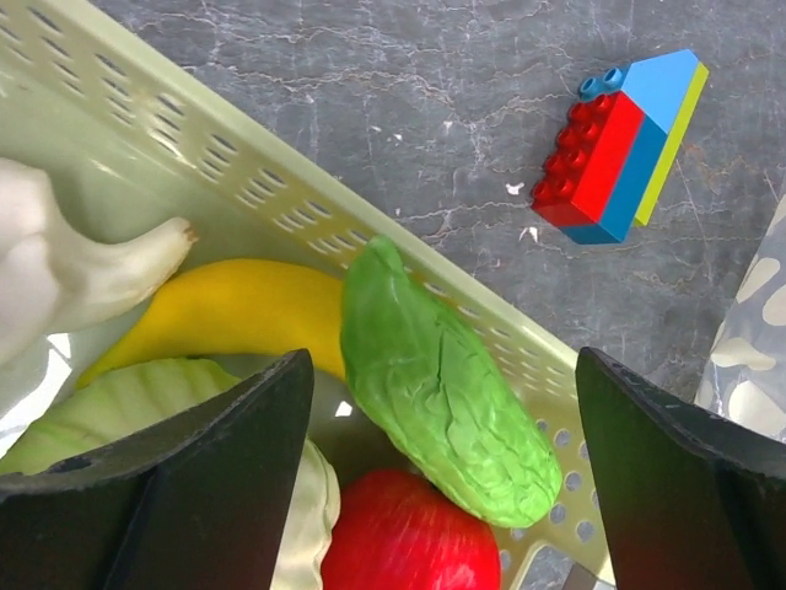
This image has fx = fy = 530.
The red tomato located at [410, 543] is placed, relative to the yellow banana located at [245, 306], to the right in this shot.
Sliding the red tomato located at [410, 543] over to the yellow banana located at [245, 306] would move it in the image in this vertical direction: up.
